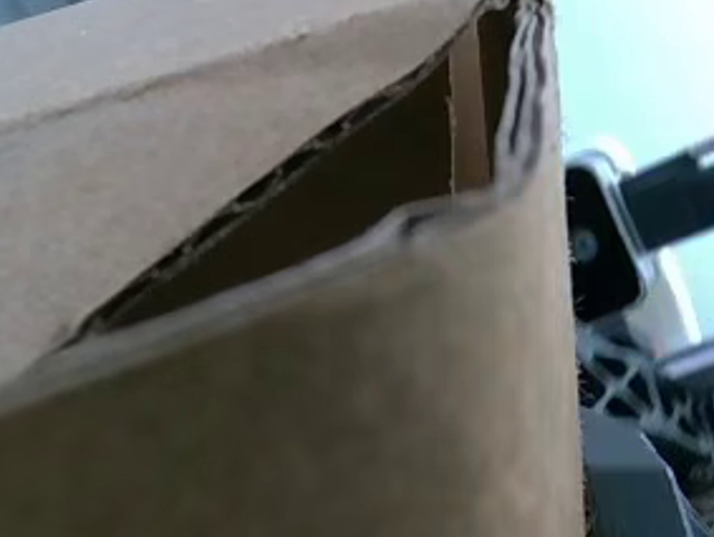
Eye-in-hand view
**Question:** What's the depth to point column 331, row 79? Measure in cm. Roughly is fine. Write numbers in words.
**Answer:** seven centimetres

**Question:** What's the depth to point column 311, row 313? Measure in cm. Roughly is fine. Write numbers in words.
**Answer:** five centimetres

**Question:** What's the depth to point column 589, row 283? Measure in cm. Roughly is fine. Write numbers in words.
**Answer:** twenty-five centimetres

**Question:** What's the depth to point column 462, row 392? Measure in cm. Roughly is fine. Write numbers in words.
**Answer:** five centimetres

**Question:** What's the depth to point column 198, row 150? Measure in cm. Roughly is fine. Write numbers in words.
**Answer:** six centimetres

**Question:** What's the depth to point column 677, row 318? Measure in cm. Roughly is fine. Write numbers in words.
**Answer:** twenty-five centimetres

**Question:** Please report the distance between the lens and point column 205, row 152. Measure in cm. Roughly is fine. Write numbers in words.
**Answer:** six centimetres

